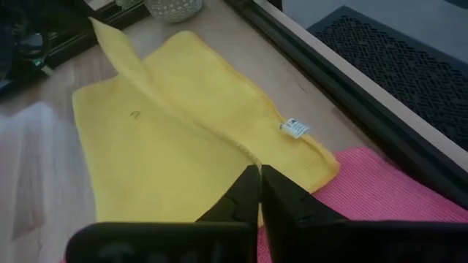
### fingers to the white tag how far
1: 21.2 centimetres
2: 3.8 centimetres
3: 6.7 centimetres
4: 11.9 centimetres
4

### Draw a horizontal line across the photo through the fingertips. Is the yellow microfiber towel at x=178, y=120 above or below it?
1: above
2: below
1

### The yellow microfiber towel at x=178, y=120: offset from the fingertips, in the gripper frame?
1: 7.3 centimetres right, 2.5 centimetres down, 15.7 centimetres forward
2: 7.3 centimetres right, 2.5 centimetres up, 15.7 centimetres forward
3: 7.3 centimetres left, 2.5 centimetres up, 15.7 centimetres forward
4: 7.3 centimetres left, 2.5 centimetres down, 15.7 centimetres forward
4

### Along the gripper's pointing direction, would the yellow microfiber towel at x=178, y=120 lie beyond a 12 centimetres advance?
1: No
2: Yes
2

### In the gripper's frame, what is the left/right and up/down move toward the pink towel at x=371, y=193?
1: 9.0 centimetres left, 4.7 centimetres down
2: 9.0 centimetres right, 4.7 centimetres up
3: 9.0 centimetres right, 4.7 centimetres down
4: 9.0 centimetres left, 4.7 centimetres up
3

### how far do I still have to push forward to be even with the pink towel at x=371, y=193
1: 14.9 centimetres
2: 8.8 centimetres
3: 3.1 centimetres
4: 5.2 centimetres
4

